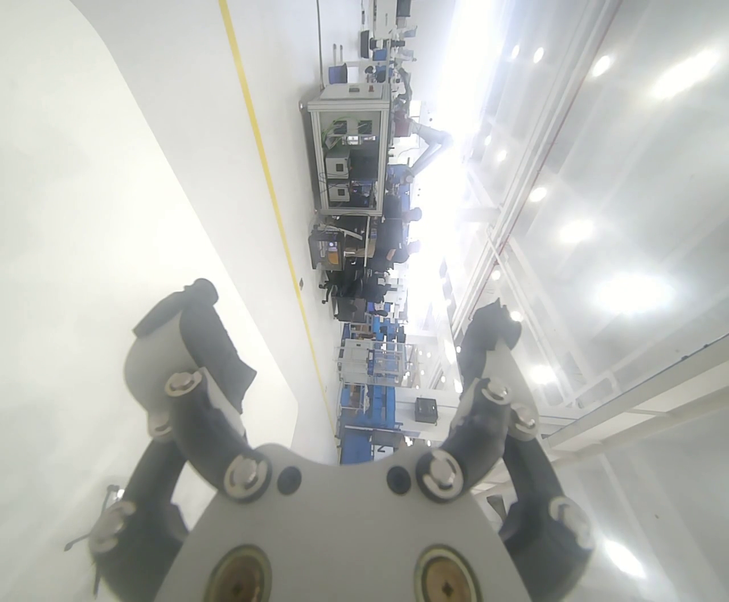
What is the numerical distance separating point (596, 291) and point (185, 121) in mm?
5520

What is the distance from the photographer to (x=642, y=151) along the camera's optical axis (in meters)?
3.492

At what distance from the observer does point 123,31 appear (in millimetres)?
893

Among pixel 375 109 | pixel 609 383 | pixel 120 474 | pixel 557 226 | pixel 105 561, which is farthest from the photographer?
pixel 557 226

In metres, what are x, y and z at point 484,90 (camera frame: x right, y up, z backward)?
(2.924, 4.524, -5.533)

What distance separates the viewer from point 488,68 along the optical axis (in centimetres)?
529.3

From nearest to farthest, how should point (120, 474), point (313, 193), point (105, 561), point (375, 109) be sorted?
point (105, 561)
point (120, 474)
point (375, 109)
point (313, 193)

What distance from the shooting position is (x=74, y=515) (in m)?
0.227

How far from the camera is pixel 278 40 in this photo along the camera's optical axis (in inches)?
79.40

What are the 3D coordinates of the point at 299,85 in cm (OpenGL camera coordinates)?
(-50.3, 211.5, -252.5)

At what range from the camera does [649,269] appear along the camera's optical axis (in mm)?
3379

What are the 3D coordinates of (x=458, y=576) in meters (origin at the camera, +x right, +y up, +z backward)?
(0.020, -0.050, -0.046)

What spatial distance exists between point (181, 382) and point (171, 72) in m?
1.598

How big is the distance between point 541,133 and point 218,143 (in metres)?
6.010

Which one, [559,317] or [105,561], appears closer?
[105,561]

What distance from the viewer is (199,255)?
37.3 centimetres

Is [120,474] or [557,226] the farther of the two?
[557,226]

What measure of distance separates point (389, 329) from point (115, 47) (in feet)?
19.120

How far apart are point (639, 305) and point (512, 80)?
5.083 metres

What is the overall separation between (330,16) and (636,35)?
4.321m

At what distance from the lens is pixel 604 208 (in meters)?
3.954

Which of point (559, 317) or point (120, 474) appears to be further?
point (559, 317)

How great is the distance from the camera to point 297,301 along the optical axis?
2812mm
